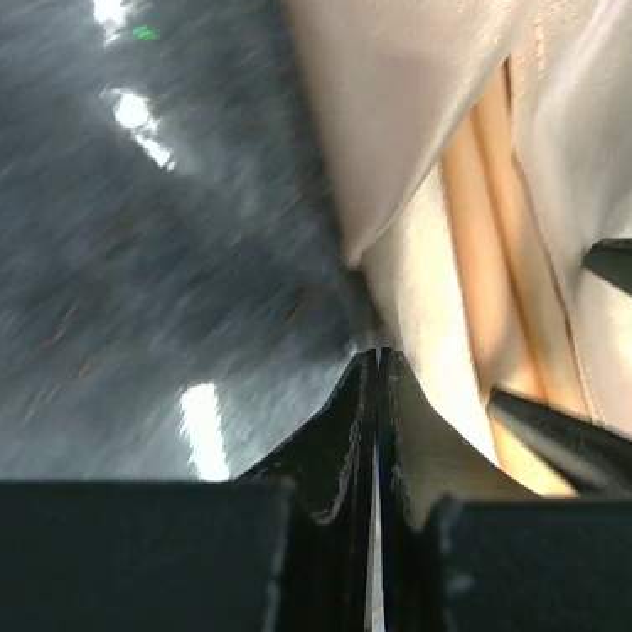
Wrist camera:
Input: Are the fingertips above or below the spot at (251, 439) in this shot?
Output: Above
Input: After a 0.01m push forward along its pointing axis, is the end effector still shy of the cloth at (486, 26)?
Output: Yes
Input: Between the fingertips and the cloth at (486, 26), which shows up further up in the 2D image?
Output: The cloth at (486, 26)
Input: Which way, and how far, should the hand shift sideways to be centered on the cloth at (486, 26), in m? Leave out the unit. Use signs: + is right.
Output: 0.019
